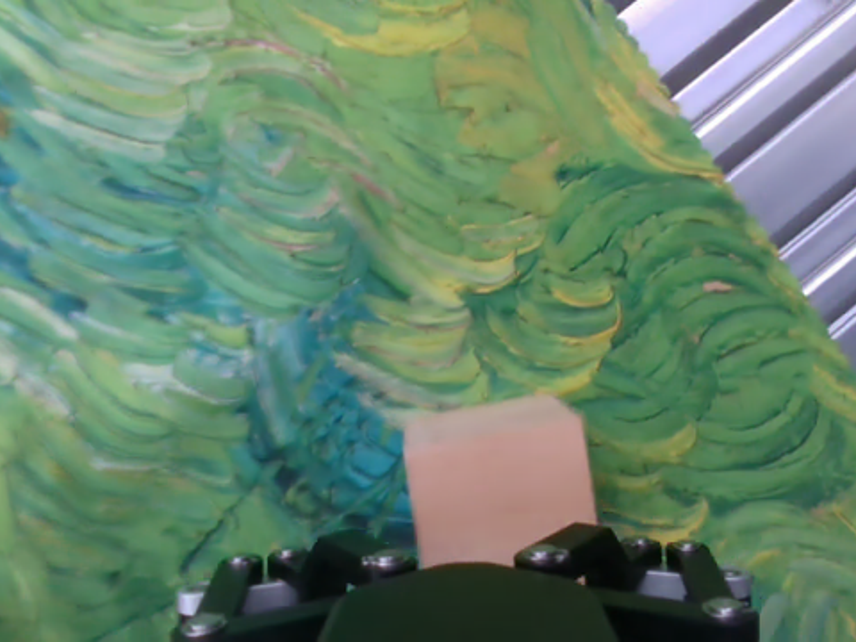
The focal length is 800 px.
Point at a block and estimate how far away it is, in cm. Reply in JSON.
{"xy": [500, 484], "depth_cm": 26.8}
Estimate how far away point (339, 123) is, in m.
0.316
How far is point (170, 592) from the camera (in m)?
0.315
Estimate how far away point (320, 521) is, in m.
0.320
